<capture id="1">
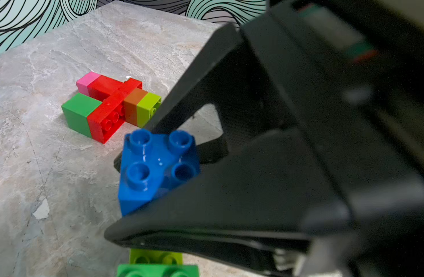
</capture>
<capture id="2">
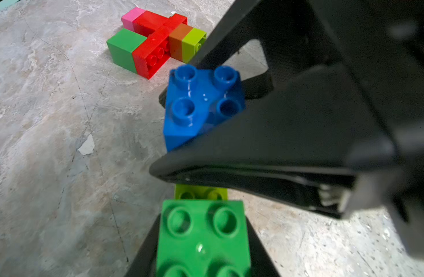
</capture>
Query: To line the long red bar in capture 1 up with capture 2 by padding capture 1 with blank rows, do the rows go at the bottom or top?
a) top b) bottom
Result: b)
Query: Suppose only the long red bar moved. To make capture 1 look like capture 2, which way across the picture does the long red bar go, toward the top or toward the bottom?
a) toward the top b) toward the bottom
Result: a)
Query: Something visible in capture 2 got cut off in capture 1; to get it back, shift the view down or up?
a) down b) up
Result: a)
